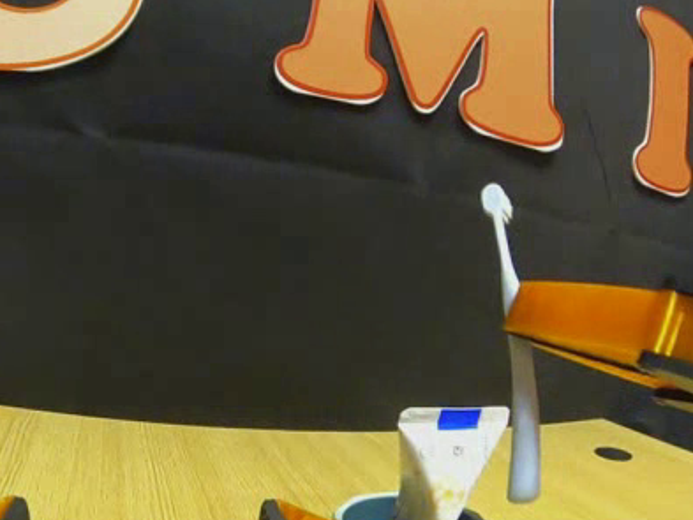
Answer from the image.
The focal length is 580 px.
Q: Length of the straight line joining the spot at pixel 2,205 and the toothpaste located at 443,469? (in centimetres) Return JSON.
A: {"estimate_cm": 53.1}
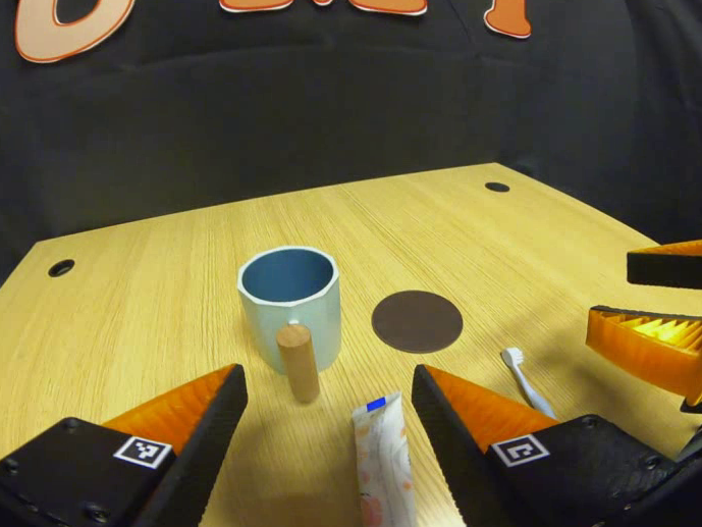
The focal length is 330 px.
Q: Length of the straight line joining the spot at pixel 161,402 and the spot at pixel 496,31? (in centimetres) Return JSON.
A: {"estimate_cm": 81.7}
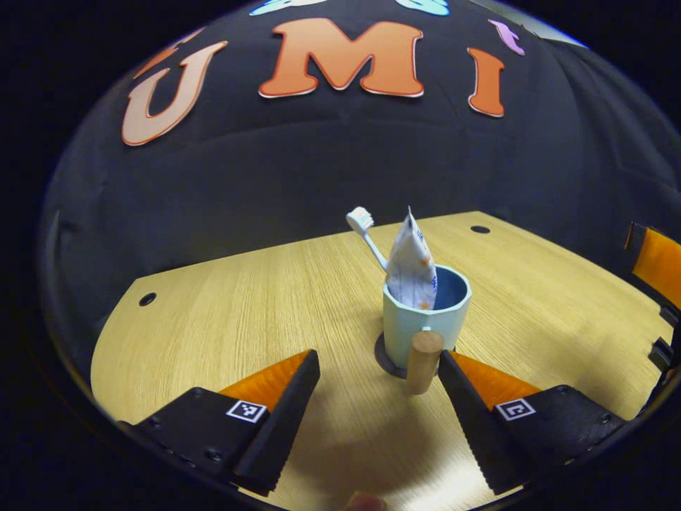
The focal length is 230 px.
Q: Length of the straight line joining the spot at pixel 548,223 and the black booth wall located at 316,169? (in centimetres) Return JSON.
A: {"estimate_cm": 69.8}
